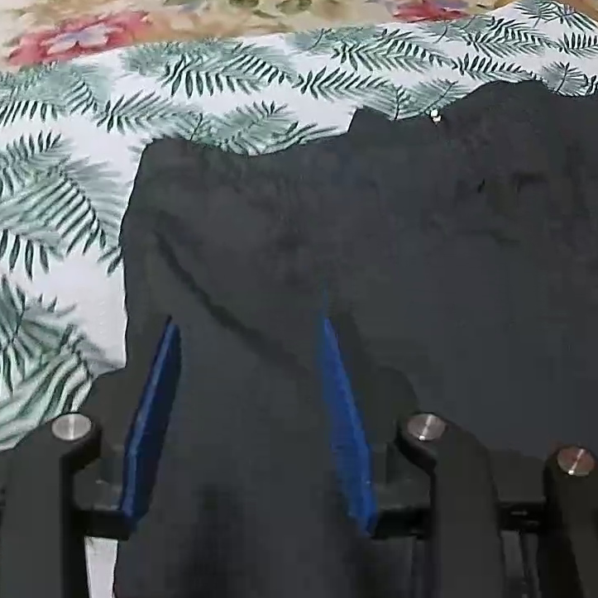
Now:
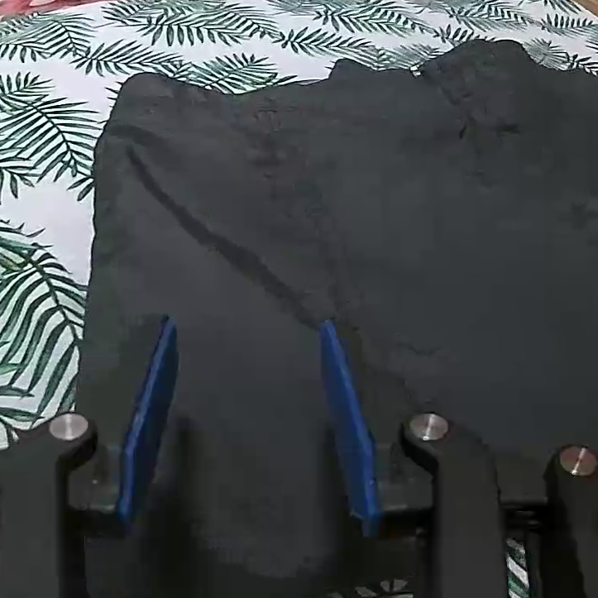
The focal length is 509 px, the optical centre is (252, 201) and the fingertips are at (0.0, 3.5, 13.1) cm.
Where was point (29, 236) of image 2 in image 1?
[63, 315]
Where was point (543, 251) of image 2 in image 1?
[561, 309]
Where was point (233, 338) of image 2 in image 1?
[263, 424]
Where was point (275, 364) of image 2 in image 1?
[293, 437]
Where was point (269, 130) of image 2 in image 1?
[291, 196]
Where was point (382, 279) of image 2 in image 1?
[404, 353]
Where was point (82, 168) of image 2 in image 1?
[109, 238]
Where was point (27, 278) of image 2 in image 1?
[65, 362]
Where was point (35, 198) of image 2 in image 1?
[65, 272]
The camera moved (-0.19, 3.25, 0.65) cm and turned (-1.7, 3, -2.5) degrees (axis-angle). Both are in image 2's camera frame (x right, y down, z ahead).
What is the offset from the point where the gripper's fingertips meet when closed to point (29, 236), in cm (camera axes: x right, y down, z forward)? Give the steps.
In image 1: (63, 315)
Lens distortion: too large to triangulate
Depth by eye ~ 27.0 cm
Right of the camera ~ -12.7 cm
Down from the camera ~ 2.0 cm
Offset = (right, down, depth) - fingertips = (-12.7, 2.0, 27.0) - (0.0, 3.5, 13.1) = (-12.7, -1.5, 13.9) cm
Is that point where the fingertips would close? no
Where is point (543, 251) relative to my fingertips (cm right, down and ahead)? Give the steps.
In image 1: (561, 309)
Lens distortion: too large to triangulate
Depth by eye ~ 23.9 cm
Right of the camera ~ 15.6 cm
Down from the camera ~ 2.7 cm
Offset = (right, down, depth) - fingertips = (15.6, 2.7, 23.9) - (0.0, 3.5, 13.1) = (15.6, -0.8, 10.8) cm
Is that point where the fingertips would close? no
